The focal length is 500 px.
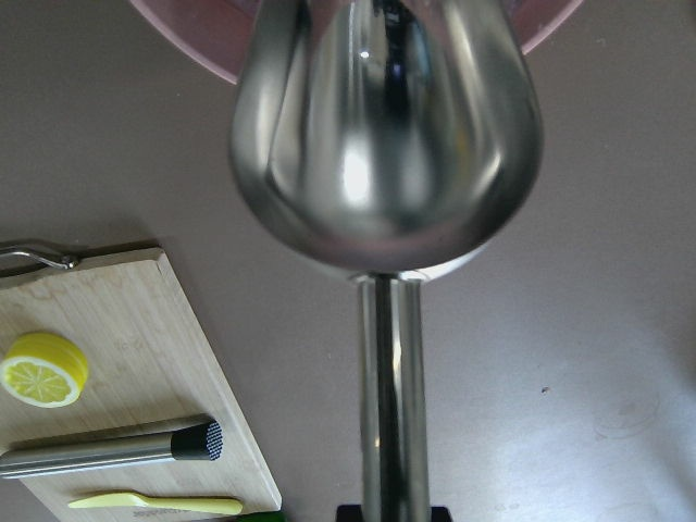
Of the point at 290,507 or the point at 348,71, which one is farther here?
the point at 290,507

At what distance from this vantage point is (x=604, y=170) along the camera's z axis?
0.321 metres

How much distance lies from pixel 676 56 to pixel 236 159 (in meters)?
0.282

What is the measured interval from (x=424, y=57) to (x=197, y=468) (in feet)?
1.553

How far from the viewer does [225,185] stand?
32.5 centimetres

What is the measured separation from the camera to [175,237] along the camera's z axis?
348mm

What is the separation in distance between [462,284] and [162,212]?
21.8 cm

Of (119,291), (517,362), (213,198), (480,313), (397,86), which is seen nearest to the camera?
(397,86)

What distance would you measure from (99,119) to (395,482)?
287mm

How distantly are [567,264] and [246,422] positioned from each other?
305 millimetres

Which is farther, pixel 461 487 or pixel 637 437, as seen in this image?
pixel 461 487

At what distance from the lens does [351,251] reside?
4.15 inches

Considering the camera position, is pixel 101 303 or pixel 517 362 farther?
pixel 517 362

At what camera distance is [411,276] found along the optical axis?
0.105 meters

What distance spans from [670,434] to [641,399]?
0.069 meters

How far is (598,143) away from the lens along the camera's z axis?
31.0 cm

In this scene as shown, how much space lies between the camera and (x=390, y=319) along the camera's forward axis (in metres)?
0.103

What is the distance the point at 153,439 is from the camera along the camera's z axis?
42.6 centimetres

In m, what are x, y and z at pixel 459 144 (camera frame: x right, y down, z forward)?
(0.022, -0.023, 0.102)

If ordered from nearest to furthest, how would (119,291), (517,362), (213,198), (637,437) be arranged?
1. (213,198)
2. (119,291)
3. (517,362)
4. (637,437)

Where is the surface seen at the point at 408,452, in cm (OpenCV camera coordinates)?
(1.2, 3.8, 9.8)

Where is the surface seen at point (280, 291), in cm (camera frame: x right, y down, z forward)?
(-5.2, 2.4, 37.7)

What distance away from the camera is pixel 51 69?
0.283m
